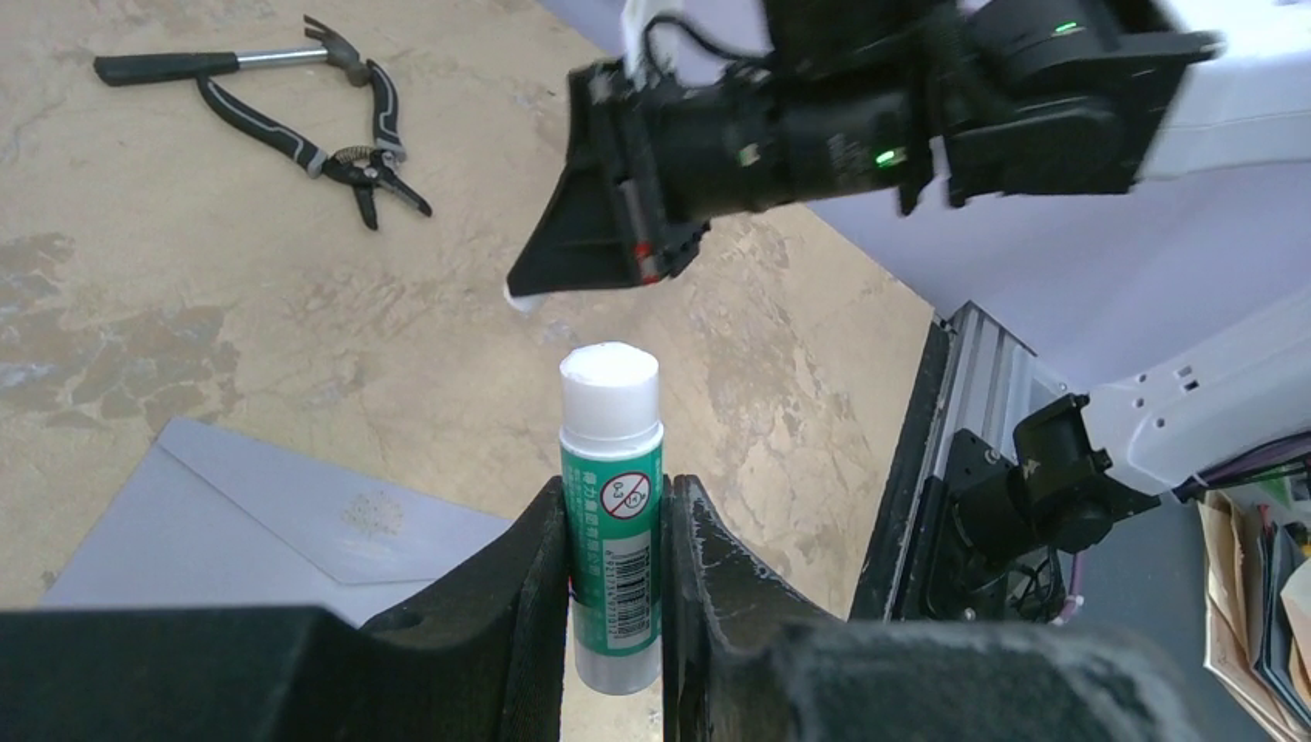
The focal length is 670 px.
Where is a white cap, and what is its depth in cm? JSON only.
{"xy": [608, 370], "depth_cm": 11.4}
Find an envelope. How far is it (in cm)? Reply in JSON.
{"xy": [243, 524], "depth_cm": 32.6}
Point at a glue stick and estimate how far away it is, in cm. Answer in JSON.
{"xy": [612, 432], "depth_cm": 11.6}
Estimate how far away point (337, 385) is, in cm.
38.7
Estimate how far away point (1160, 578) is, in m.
0.624
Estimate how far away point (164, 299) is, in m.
0.368
